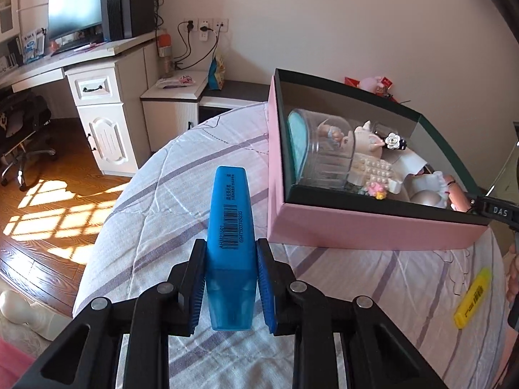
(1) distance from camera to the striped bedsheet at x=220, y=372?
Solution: About 9.2 centimeters.
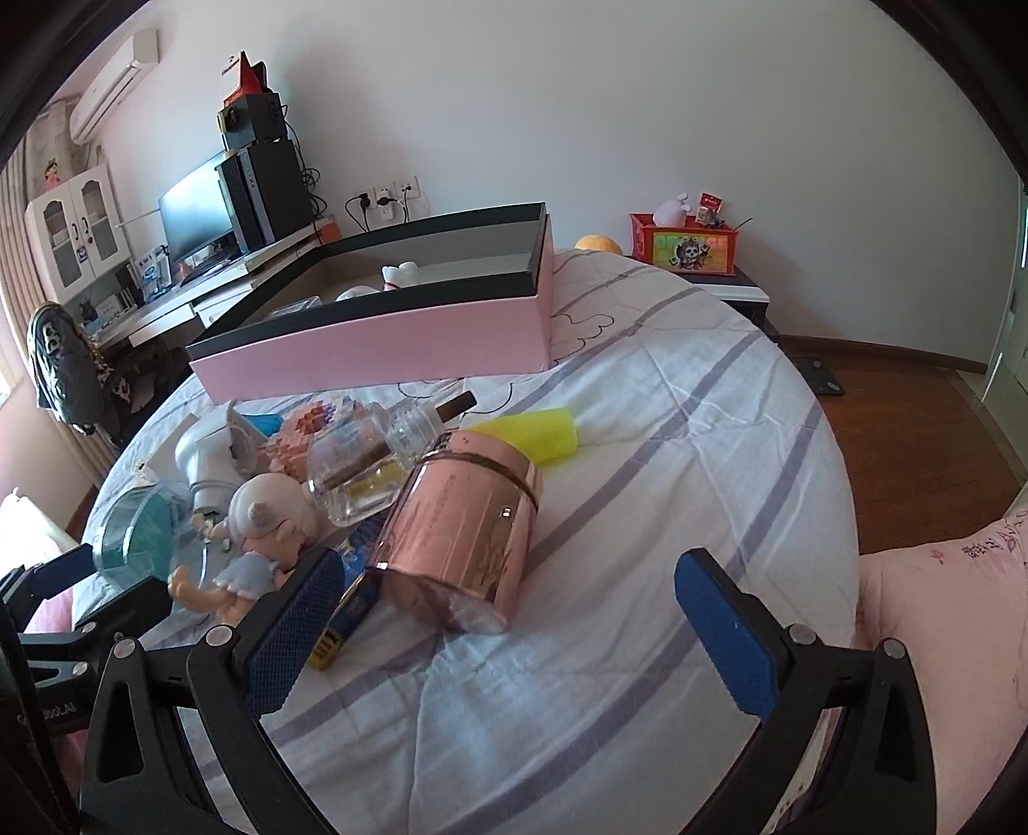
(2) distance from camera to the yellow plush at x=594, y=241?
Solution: About 104.1 centimeters.
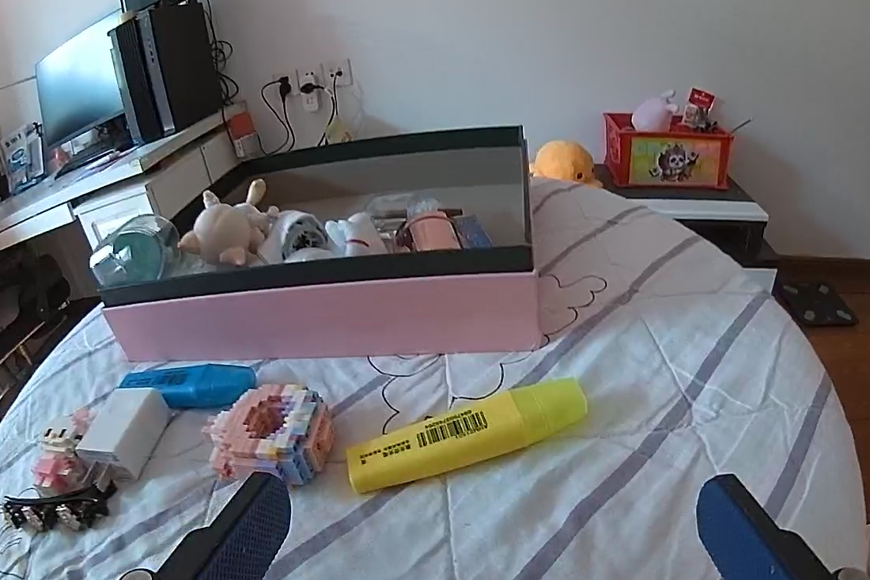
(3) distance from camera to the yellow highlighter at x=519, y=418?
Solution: About 19.5 centimeters.
